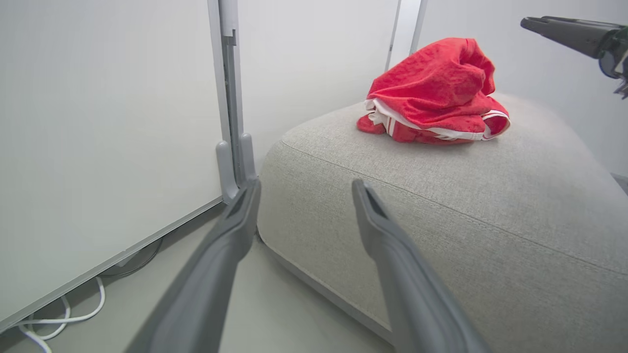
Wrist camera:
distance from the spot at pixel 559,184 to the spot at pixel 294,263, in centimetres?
41.5 centimetres
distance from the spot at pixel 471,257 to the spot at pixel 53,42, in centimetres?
61.8 centimetres
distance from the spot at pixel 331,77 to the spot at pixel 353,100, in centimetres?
28.4 centimetres
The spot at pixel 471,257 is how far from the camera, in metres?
0.261 metres
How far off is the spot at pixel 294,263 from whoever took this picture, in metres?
0.458 metres
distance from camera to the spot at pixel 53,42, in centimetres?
31.8 centimetres
